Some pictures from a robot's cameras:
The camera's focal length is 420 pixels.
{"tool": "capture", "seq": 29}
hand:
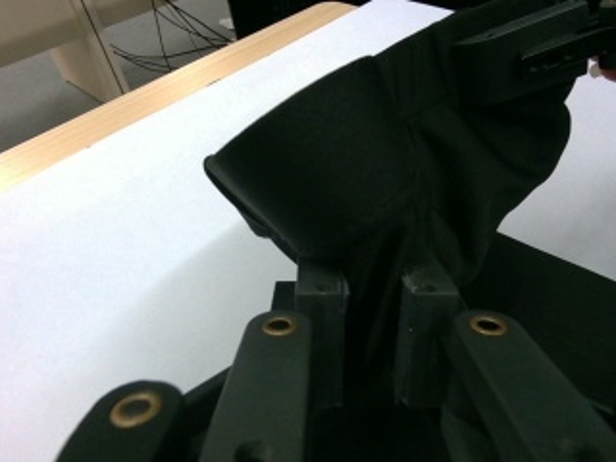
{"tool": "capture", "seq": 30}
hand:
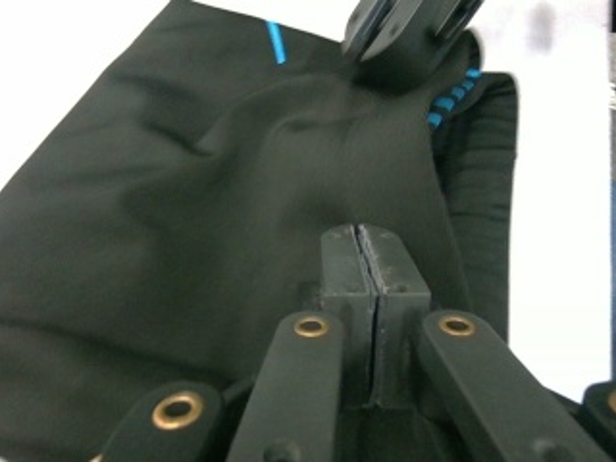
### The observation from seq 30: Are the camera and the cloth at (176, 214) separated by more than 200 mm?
No

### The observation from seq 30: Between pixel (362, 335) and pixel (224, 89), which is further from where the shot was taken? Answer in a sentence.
Checking pixel (224, 89) against pixel (362, 335), the farther from the camera turns out to be pixel (224, 89).

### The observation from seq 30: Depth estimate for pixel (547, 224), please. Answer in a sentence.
The distance from the camera to pixel (547, 224) comes out to 170 mm.

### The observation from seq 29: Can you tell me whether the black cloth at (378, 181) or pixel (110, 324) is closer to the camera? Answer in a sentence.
Of pixel (110, 324) and the black cloth at (378, 181), the one nearer the lens is the black cloth at (378, 181).

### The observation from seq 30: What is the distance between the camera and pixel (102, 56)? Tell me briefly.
The scene depth at pixel (102, 56) is 216 mm.

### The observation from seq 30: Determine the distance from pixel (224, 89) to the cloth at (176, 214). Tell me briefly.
From pixel (224, 89) to the cloth at (176, 214) it is 65 mm.

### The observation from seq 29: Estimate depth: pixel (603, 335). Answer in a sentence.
From where the picture was taken, pixel (603, 335) is about 193 mm away.

